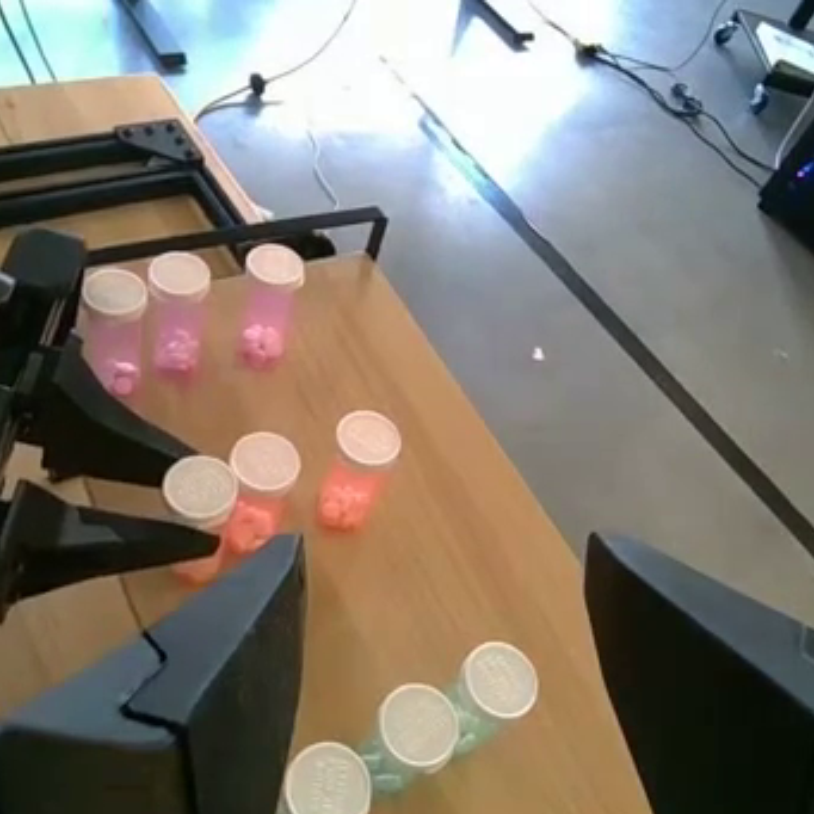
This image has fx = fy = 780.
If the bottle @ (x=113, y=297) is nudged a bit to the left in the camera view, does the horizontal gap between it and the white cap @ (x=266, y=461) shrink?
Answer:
no
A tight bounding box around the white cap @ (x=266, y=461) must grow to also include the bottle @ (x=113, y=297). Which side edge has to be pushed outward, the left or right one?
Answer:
left
